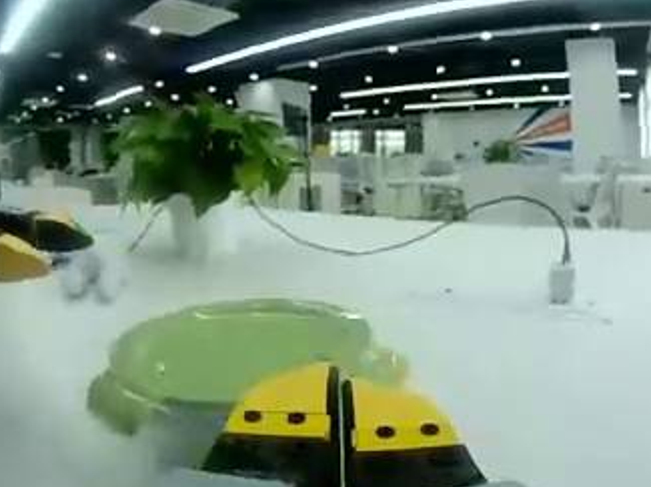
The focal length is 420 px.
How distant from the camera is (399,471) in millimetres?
70

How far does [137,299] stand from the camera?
22.28 inches

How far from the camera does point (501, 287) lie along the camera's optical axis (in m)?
0.572

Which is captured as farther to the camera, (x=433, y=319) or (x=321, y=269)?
(x=321, y=269)

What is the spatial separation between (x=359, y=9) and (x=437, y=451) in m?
4.642

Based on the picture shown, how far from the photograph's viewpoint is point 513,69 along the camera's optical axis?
4690 millimetres

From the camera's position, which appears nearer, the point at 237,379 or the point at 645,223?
the point at 237,379

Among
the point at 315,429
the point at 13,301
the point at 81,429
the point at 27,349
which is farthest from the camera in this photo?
the point at 13,301

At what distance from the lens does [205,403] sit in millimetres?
199

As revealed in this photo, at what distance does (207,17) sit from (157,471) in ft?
15.229

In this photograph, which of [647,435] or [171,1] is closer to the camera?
[647,435]

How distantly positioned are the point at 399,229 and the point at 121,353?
2.983ft

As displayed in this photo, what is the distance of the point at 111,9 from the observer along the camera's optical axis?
3.623 meters

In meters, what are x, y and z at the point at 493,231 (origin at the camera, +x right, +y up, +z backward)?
(0.416, 0.022, -0.997)

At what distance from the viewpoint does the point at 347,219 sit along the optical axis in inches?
50.90

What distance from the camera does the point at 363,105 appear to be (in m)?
5.386

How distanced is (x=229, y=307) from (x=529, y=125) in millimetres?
5332

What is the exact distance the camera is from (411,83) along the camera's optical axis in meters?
5.217

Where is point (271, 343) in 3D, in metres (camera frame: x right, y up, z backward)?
(-0.035, -0.065, -0.269)

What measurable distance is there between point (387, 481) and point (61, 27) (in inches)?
213.42

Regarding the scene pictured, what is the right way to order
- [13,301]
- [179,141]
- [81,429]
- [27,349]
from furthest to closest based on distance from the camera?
[179,141] → [13,301] → [27,349] → [81,429]

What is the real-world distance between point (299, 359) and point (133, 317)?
1.121 ft

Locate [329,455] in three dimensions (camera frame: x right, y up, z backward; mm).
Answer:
(0, -42, -75)
